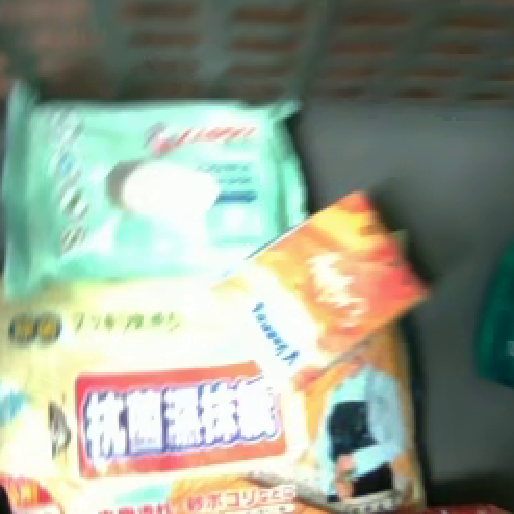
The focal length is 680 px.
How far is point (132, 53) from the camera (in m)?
0.242
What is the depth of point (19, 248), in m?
0.276
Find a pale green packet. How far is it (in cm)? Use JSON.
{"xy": [152, 188], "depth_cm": 27.8}
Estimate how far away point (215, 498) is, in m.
0.279
